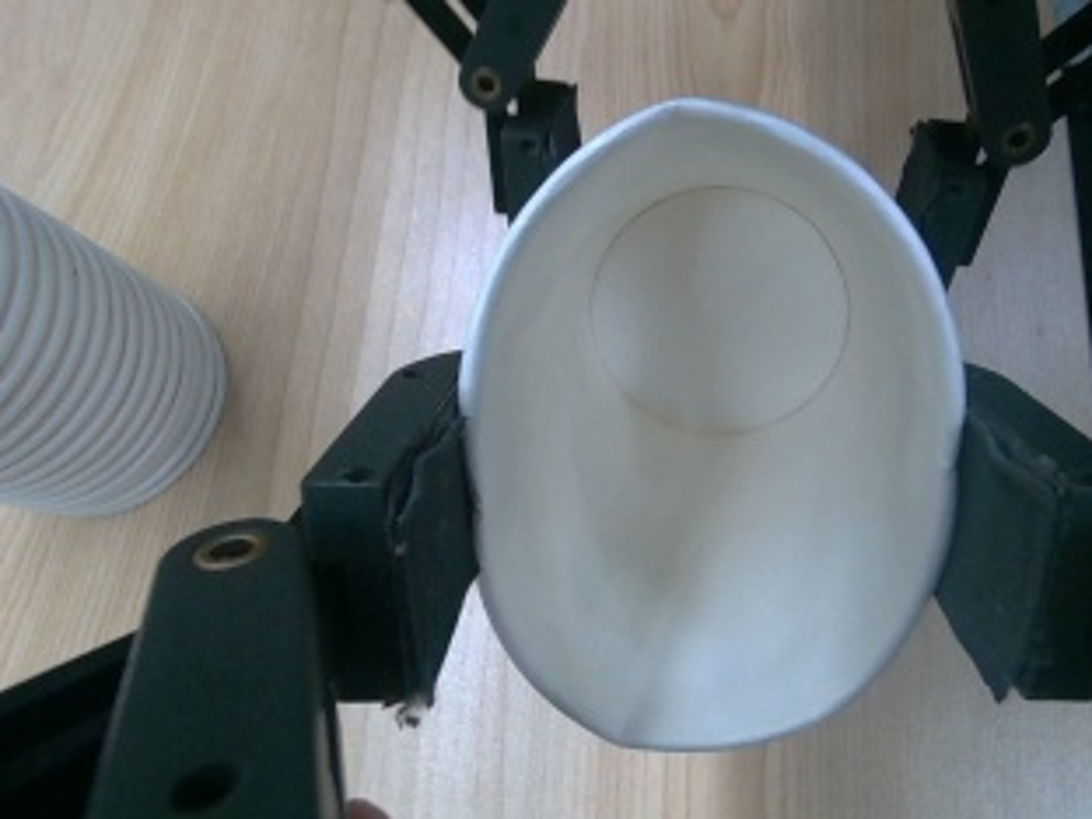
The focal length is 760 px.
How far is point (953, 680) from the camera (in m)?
0.19
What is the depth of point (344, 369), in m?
0.23
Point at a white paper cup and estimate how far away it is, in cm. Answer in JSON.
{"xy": [712, 383], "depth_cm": 15.1}
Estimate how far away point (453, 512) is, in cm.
9.1
